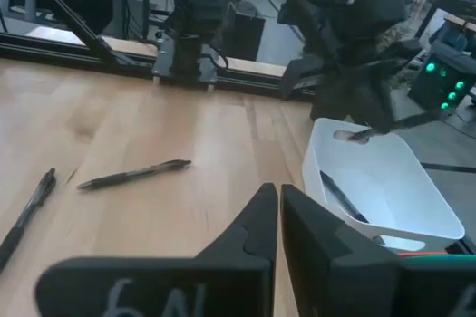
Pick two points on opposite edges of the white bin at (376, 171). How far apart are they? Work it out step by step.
Actual span ~ 20.6 cm
Opposite edges: (311, 135), (456, 240)
Apparent span = sqrt((456 - 311)**2 + (240 - 135)**2) = 179 px
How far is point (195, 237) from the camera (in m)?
0.317
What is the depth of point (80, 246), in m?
0.281
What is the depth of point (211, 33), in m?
0.547
